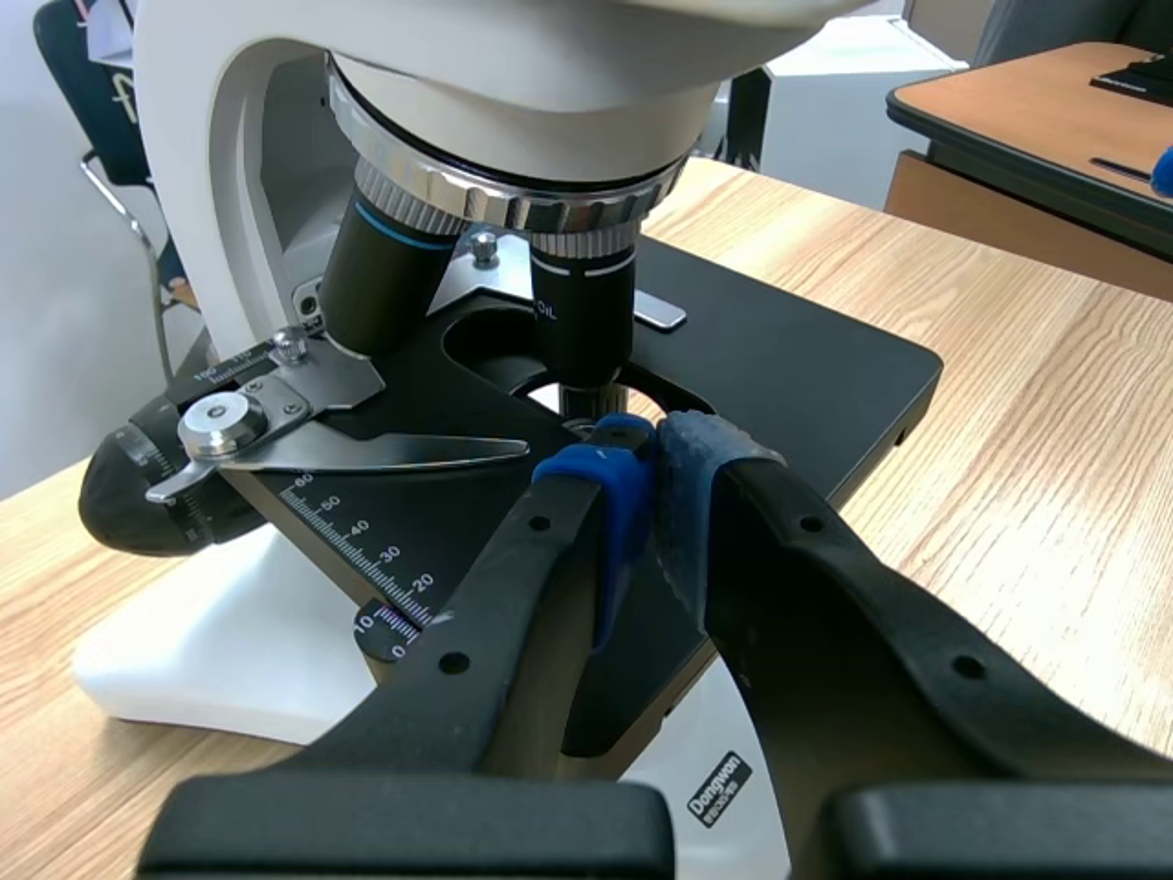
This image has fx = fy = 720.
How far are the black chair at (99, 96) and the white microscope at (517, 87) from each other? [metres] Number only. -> 1.245
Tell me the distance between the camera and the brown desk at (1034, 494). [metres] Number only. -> 0.396
